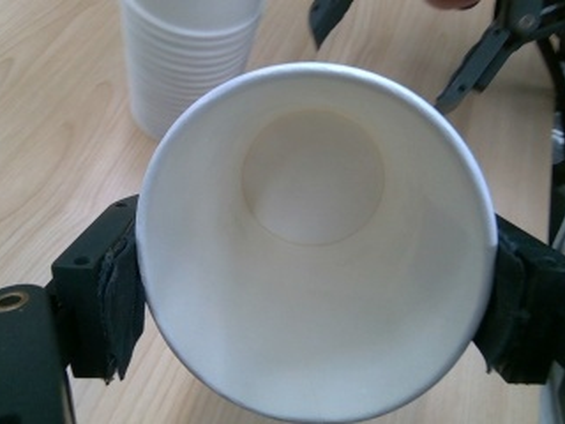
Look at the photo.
The z-distance from the camera to the surface at (258, 394) is 82 millimeters.
Of the surface at (41, 280) and the surface at (193, 193), the one sitting further away is the surface at (41, 280).
The depth of the surface at (564, 85) is 399 millimeters.
In this image, the depth of the surface at (373, 228) is roughly 132 millimeters.
From the viewpoint of this photo, the surface at (364, 20) is 366 millimeters away.
The real-world distance between the surface at (512, 196) and the surface at (364, 20) is approximately 205 millimeters.
distance from the surface at (258, 394) to the surface at (41, 280) is roughly 173 millimeters
